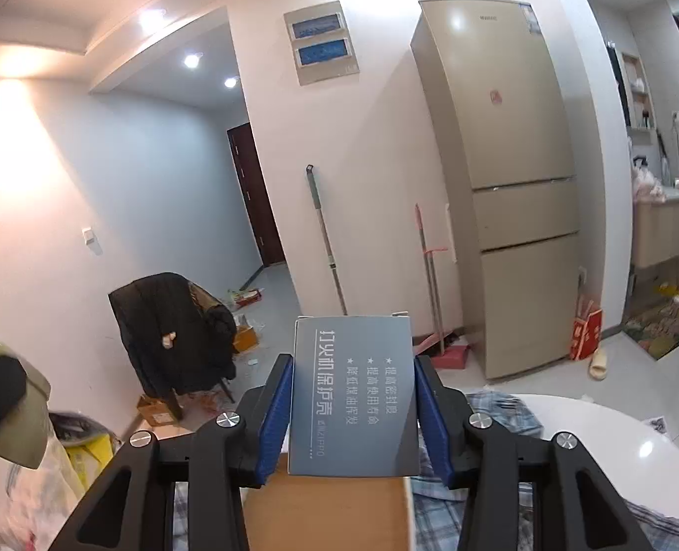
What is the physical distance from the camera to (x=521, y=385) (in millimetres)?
1262

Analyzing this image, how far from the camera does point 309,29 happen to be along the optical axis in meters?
1.256

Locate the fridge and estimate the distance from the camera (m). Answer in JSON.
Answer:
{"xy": [506, 161], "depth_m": 0.987}

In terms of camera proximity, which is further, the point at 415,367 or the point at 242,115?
the point at 242,115

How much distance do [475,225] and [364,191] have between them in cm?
64.5

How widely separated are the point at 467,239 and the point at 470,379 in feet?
2.379

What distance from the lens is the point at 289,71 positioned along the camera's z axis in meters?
1.362

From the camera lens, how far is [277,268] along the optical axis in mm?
4376

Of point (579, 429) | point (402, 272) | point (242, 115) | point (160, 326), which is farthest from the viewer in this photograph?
point (242, 115)

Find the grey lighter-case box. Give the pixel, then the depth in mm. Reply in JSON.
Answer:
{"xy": [354, 399], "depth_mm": 101}

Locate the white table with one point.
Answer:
(600, 449)

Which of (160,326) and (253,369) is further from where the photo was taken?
(253,369)

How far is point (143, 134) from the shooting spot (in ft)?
7.040

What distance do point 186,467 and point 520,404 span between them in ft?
1.485

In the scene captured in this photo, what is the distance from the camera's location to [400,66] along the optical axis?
1306 mm

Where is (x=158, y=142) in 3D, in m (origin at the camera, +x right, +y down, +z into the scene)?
(-1.752, -1.289, 2.371)

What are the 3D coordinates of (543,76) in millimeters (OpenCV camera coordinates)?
(808, -816, 825)

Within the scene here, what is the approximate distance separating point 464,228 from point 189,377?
5.064ft

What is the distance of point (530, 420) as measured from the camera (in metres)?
0.327

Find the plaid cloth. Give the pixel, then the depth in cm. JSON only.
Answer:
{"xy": [439, 531], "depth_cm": 24.9}

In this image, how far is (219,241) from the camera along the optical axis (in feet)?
11.153

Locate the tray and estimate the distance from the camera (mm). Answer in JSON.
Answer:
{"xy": [332, 523], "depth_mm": 291}

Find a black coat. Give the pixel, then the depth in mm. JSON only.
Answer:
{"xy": [173, 330], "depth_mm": 1340}
